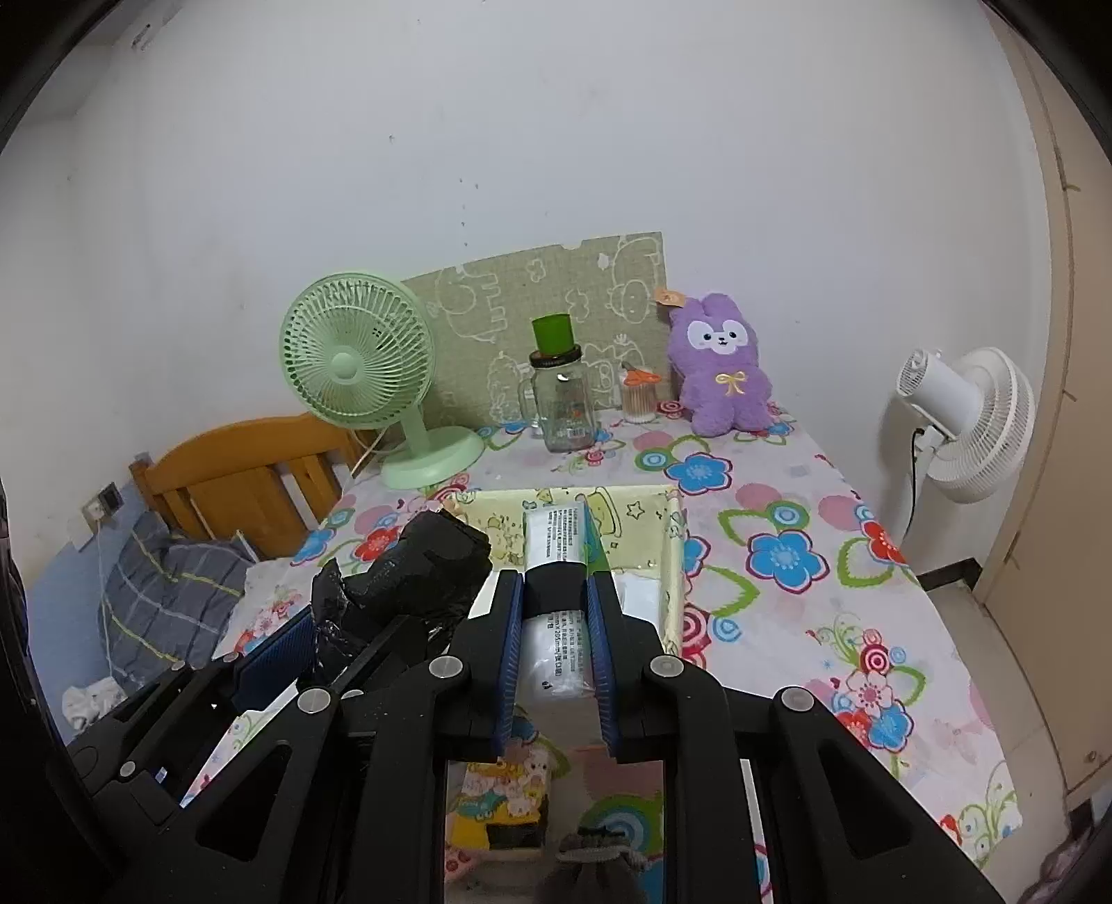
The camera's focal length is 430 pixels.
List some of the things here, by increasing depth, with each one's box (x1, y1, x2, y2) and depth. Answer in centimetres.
- yellow cartoon package: [447, 744, 550, 859]; 18.7 cm
- green electric fan: [281, 272, 484, 490]; 45.6 cm
- purple plush toy: [667, 293, 774, 437]; 54.9 cm
- glass mason jar: [518, 344, 596, 453]; 56.5 cm
- toothpick container: [620, 369, 660, 423]; 60.7 cm
- wooden headboard: [131, 414, 361, 558]; 83.1 cm

